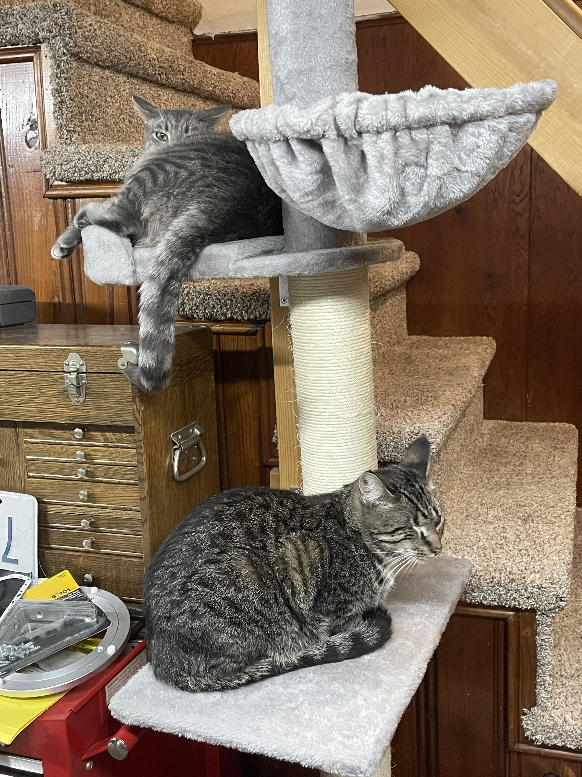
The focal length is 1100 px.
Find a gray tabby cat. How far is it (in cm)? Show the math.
Position in the image: (178, 216)
Endpoints: (130, 377), (211, 109)
Apparent size = √((211 - 130)² + (377 - 109)²) = 280 px
Physical size ≈ 34.8 cm
Depth = focal length × physical size / apparent size = 1100 × 34.8 / 280 = 136.7 cm
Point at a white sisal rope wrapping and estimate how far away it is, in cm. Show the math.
Position in the image: (334, 377)
Endpoints: (330, 273), (337, 488)
Apparent size = √((337 - 330)² + (488 - 273)²) = 215 px
Physical size ≈ 25.7 cm
Depth = focal length × physical size / apparent size = 1100 × 25.7 / 215 = 131.5 cm
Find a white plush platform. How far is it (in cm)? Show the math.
Position in the image: (227, 258)
Endpoints: (84, 258), (399, 258)
Apparent size = 399 - 84 = 315 px
Physical size ≈ 36.8 cm
Depth = focal length × physical size / apparent size = 1100 × 36.8 / 315 = 128.5 cm
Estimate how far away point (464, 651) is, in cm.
150.9
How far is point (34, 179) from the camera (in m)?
1.688
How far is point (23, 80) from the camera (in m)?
1.662
